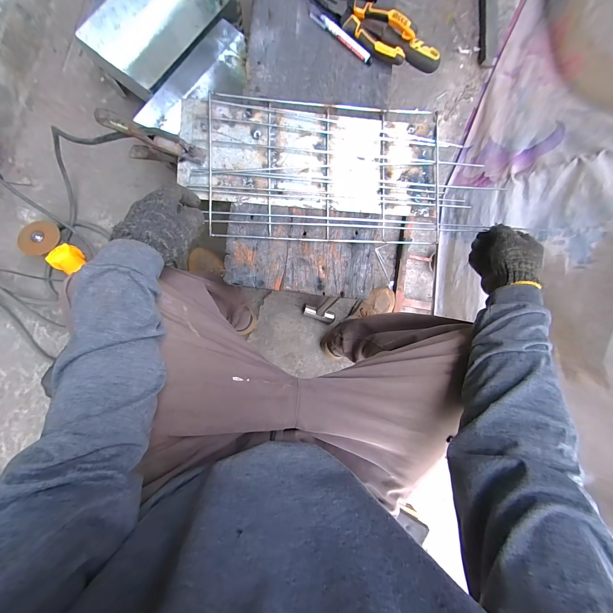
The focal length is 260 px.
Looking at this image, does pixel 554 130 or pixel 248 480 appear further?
pixel 554 130

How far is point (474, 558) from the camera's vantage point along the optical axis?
23.5cm

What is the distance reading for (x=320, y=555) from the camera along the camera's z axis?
23.9 centimetres

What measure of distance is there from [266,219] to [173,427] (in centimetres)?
32.6

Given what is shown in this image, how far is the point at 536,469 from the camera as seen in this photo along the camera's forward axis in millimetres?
232

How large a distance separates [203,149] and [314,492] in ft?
1.65

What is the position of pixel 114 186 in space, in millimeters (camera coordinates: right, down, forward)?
(-591, -369, 804)

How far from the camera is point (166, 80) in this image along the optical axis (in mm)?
662

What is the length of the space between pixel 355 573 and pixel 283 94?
2.036 feet

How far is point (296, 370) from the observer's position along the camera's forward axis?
0.82m

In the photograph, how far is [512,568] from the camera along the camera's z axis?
19.3 cm

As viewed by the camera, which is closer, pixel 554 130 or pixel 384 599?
pixel 384 599

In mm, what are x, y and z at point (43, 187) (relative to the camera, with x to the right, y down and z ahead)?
(-780, -353, 774)

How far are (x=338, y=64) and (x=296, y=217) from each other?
0.910 ft

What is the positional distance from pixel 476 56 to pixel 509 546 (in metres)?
1.34

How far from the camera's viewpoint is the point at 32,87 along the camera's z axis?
30.28 inches

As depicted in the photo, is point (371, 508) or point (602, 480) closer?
point (371, 508)

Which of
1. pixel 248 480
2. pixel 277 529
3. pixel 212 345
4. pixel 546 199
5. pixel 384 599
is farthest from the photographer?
pixel 546 199

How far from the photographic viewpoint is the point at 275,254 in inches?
16.87

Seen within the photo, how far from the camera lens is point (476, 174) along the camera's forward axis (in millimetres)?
702

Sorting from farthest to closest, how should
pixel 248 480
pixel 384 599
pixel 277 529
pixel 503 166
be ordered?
pixel 503 166 > pixel 248 480 > pixel 277 529 > pixel 384 599

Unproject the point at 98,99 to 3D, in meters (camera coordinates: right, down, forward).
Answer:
(-0.622, -0.617, 0.780)

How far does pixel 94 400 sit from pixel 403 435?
36.4cm
